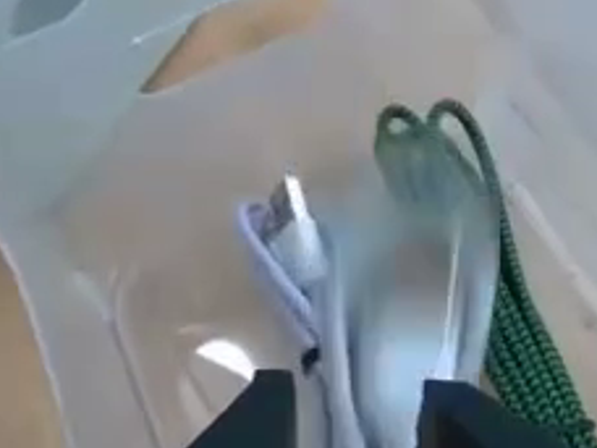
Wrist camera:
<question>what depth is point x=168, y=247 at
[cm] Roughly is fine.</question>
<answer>25 cm, roughly.</answer>
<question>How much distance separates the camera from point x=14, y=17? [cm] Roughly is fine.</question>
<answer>Roughly 23 cm.</answer>
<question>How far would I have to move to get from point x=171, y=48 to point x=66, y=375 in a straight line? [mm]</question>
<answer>roughly 123 mm</answer>
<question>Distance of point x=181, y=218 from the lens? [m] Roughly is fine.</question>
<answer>Maybe 0.26 m.</answer>
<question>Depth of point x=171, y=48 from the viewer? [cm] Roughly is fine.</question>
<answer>That's 30 cm.</answer>
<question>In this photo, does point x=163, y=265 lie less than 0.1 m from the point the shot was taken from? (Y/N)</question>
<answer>N</answer>
